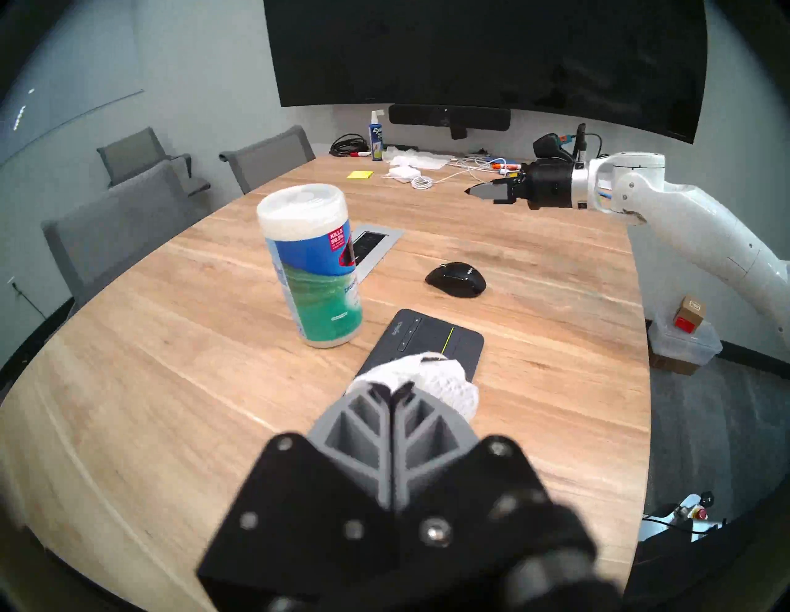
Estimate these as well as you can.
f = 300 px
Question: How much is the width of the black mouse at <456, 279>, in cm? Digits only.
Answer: 6.3

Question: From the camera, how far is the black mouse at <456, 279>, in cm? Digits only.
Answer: 51.2

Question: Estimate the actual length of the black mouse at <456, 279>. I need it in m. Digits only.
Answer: 0.090

